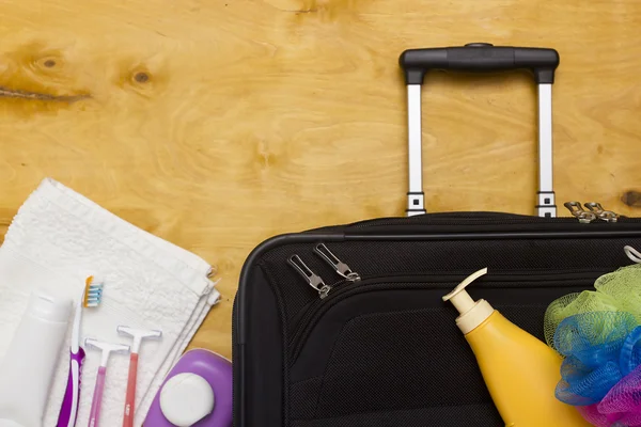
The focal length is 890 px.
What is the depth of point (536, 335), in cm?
73.2
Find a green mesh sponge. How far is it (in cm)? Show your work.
Pixel: (575, 309)
Edges: (544, 323), (640, 277)
Size in pixels = √((640 - 544)² + (323 - 277)²) = 106 px
Physical size ≈ 8.5 cm
Depth = focal length · physical size / size in pixels = 890 · 8.5 / 106 = 71.4 cm
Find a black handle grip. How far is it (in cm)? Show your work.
Pixel: (480, 60)
Edges: (399, 60), (559, 60)
Size in pixels = 559 - 399 = 160 px
Physical size ≈ 14.9 cm
Depth = focal length · physical size / size in pixels = 890 · 14.9 / 160 = 82.9 cm
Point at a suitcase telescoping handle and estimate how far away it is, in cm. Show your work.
Pixel: (480, 64)
Edges: (407, 90), (550, 117)
Size in pixels = √((550 - 407)² + (117 - 90)²) = 146 px
Physical size ≈ 13.6 cm
Depth = focal length · physical size / size in pixels = 890 · 13.6 / 146 = 82.9 cm
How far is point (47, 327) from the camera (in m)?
0.833
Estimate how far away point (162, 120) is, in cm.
86.6
